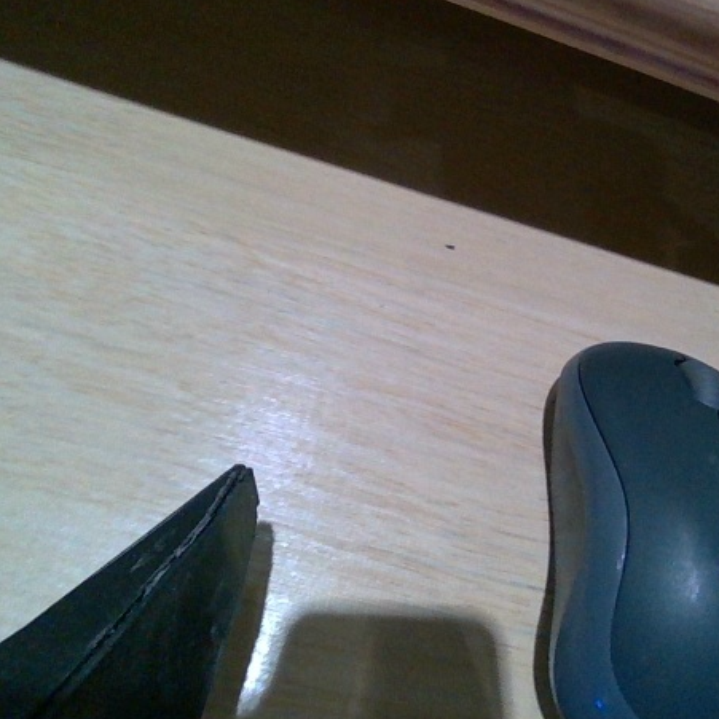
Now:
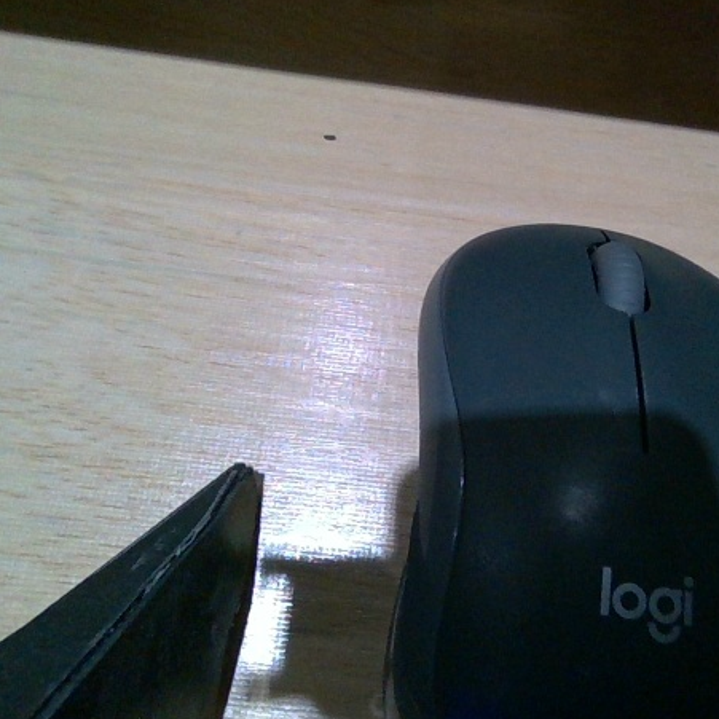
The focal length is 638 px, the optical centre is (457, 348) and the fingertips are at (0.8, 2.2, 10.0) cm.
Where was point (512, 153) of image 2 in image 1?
[578, 280]
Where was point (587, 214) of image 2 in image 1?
[632, 332]
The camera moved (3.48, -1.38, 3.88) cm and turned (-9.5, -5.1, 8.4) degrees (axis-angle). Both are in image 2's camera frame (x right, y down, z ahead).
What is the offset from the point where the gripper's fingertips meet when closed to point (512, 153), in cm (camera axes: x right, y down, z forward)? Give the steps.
In image 1: (578, 280)
Lens distortion: small
Corrected for the turn = (578, 280) rotated by (9.5, 5.1, -8.4) degrees = (623, 145)
Parallax in x = 623 - 512 = 111 px
Pixels from centre = 623 - 457 = 166 px
Depth = (focal length * move right - pixels from centre * move ahead) / parallax = (638 * 3.48 - 166 * 3.88) / 111 = (2220.24 - 644.08) / 111 = 1576.16 / 111 = 14.2 cm
Right of the camera = (x - centre x) * depth / focal length = (512 - 457) * 14.2 / 638 = 1.2 cm
Down from the camera = (y - centre y) * depth / focal length = (153 - 348) * 14.2 / 638 = -4.3 cm
From the fingertips = (right, down, depth) - fingertips = (1.2, -4.3, 14.2) - (0.8, 2.2, 10.0) = (0.4, -6.5, 4.2) cm
Between the fingers? no
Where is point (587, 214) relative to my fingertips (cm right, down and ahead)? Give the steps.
In image 1: (632, 332)
Lens distortion: small
Corrected for the turn = (632, 332) rotated by (9.5, 5.1, -8.4) degrees = (687, 192)
Parallax in x = 687 - 587 = 100 px
Pixels from centre = 687 - 457 = 230 px
Depth = (focal length * move right - pixels from centre * move ahead) / parallax = (638 * 3.48 - 230 * 3.88) / 100 = (2220.24 - 892.4) / 100 = 1327.84 / 100 = 13.3 cm
Right of the camera = (x - centre x) * depth / focal length = (587 - 457) * 13.3 / 638 = 2.7 cm
Down from the camera = (y - centre y) * depth / focal length = (214 - 348) * 13.3 / 638 = -2.8 cm
From the fingertips = (right, down, depth) - fingertips = (2.7, -2.8, 13.3) - (0.8, 2.2, 10.0) = (1.9, -5.0, 3.3) cm
Between the fingers? no
